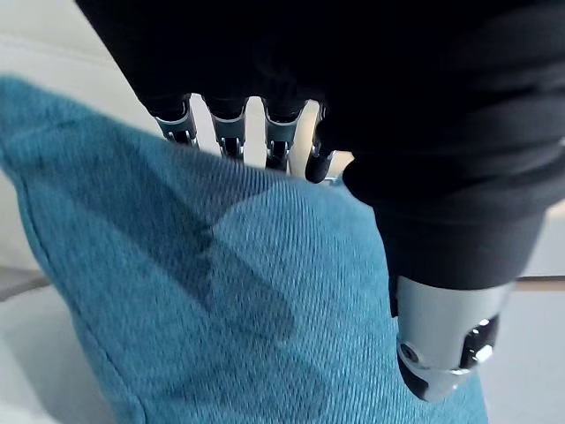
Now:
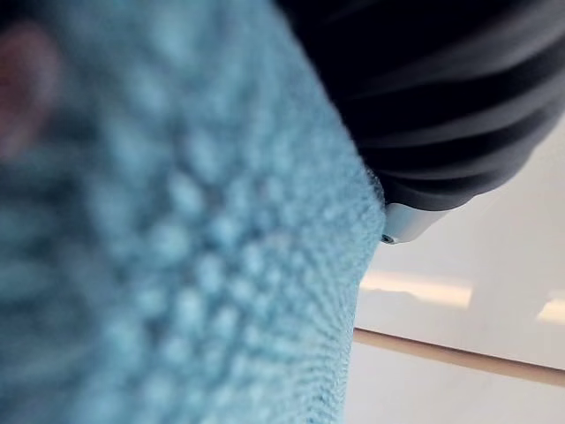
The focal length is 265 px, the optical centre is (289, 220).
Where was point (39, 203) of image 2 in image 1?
out of view
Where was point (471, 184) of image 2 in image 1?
on the gripper
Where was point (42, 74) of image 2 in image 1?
out of view
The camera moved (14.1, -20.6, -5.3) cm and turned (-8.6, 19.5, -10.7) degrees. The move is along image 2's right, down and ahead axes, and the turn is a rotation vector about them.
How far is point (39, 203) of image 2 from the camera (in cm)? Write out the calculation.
In image 1: out of view, so can't triangulate
Depth by eye ≈ 3.1 cm
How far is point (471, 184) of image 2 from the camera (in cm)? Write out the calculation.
In image 1: it moves with the camera, so can't triangulate
Depth by eye ≈ 7.1 cm
